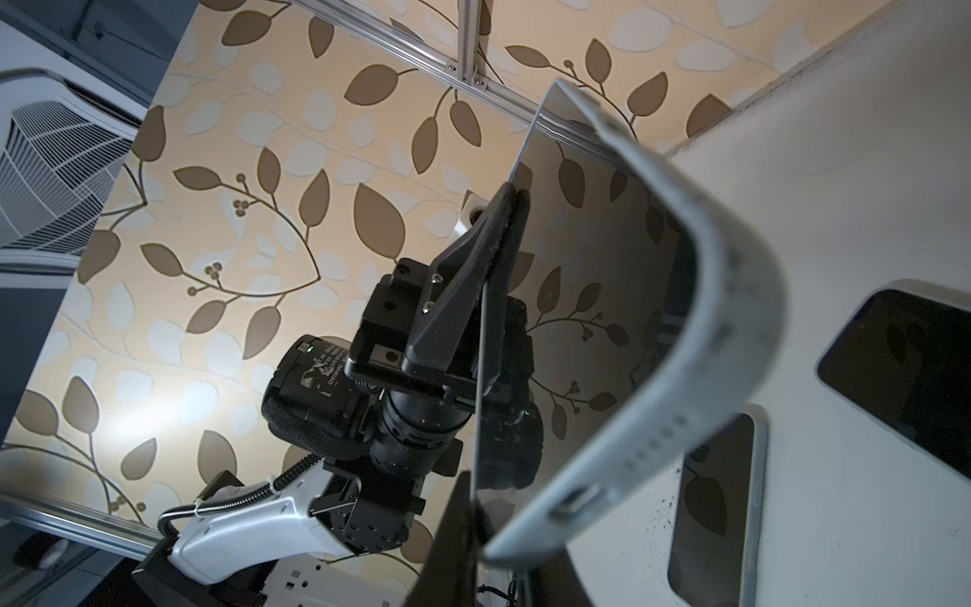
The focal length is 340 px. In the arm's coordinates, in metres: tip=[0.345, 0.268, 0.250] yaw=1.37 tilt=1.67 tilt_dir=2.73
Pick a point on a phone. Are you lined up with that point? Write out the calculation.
Phone: at (723, 471)
Going straight down, the gripper lands: below the picture
Error right in the picture ≈ -0.034 m
Error up in the picture ≈ 0.163 m
Picture right, in the arm's axes = (cos(yaw), sin(yaw)) = (cos(1.37), sin(1.37)) = (0.199, 0.980)
Picture up, in the arm's axes = (-sin(yaw), cos(yaw)) = (-0.980, 0.199)
Move = error right × picture right + error up × picture up = -0.034 × (0.199, 0.980) + 0.163 × (-0.980, 0.199) = (-0.167, -0.001) m
Goal = tip + move = (0.345, 0.268) + (-0.167, -0.001) = (0.178, 0.267) m
Length of the move = √((-0.167)² + (-0.001)²) = 0.167 m
Lined up (within 0.02 m)? 0.167 ≥ 0.02, so no
